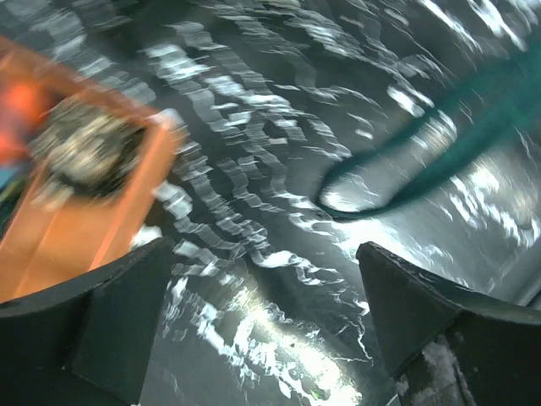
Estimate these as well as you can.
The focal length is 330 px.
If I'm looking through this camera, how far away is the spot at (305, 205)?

0.34 metres

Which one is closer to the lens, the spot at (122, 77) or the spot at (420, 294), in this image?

the spot at (420, 294)

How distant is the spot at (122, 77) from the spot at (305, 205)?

0.24 metres

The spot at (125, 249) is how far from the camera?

0.33 metres

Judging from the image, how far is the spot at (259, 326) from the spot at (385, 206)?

0.18 metres

